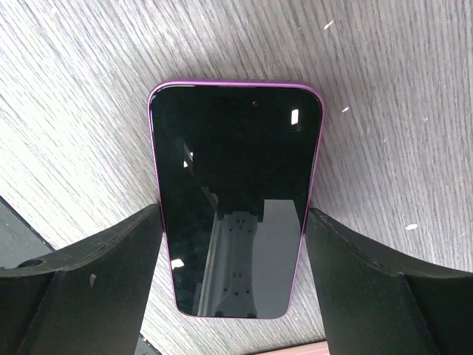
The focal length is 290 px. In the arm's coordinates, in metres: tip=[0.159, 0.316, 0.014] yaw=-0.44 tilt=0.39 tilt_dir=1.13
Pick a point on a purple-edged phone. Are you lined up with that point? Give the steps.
Purple-edged phone: at (232, 185)
Going straight down, the gripper lands at: (232, 212)
Offset right in the image ≈ 0.000 m
Offset up in the image ≈ 0.021 m
Image right, in the arm's axes = (cos(yaw), sin(yaw)) = (cos(-0.44), sin(-0.44)) = (0.905, -0.426)
Image up, in the arm's axes = (-sin(yaw), cos(yaw)) = (0.426, 0.905)
Move = offset right × image right + offset up × image up = 0.000 × (0.905, -0.426) + 0.021 × (0.426, 0.905) = (0.009, 0.019) m
New position = tip + move = (0.159, 0.316) + (0.009, 0.019) = (0.168, 0.335) m
Length of the move = √(0.009² + 0.019²) = 0.021 m
Lined up (within 0.02 m)? 0.021 ≥ 0.02, so no
